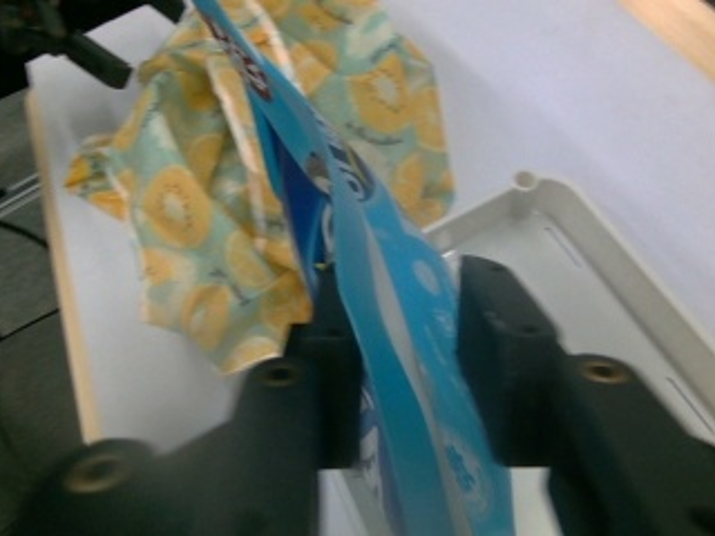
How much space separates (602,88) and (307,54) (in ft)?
0.739

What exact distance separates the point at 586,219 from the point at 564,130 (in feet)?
0.318

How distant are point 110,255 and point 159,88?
5.64 inches

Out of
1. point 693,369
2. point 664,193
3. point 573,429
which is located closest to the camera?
point 573,429

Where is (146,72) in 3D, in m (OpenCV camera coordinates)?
(-0.160, -0.149, 0.370)

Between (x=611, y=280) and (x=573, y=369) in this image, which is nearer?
(x=573, y=369)

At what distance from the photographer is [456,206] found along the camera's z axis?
351mm

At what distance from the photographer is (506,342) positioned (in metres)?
0.077

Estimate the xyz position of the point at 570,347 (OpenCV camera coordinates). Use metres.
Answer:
(0.130, 0.048, 0.293)

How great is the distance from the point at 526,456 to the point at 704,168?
1.100 ft

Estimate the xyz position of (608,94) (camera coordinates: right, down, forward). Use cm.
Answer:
(19.1, -13.1, 36.2)

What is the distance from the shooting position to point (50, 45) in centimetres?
31.6

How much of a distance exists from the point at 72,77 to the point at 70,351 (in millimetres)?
297

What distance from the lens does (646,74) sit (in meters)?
0.362

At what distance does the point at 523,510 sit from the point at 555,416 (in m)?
0.228

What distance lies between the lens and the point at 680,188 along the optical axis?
321 mm

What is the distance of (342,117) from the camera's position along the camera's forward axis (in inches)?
11.36

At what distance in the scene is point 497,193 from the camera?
30.5 centimetres

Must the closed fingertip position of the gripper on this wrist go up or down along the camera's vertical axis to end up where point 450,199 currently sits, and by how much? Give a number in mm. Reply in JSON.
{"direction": "up", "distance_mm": 58}

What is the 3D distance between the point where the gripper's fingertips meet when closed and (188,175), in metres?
0.201

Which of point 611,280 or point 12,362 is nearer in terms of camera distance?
point 611,280

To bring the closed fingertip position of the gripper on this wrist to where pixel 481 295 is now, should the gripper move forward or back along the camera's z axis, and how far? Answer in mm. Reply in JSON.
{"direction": "back", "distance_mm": 23}

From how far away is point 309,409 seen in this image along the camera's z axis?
6.6cm

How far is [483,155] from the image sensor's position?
36.3 centimetres

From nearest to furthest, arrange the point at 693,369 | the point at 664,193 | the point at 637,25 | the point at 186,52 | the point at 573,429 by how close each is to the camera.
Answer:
the point at 573,429
the point at 693,369
the point at 664,193
the point at 186,52
the point at 637,25

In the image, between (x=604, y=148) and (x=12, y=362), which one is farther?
(x=12, y=362)

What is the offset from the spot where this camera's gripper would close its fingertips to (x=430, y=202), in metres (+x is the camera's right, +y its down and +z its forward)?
(0.039, -0.054, 0.222)
